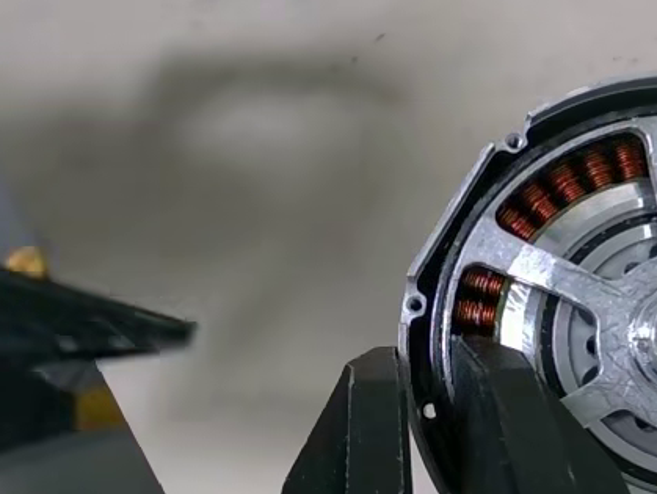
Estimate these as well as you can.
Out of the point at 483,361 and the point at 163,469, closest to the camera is the point at 483,361.
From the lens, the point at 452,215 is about 3.9 inches away.
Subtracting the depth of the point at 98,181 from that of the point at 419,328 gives -3.1 inches.
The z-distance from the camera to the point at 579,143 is 3.7 inches.
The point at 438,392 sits 3.7 inches from the camera.
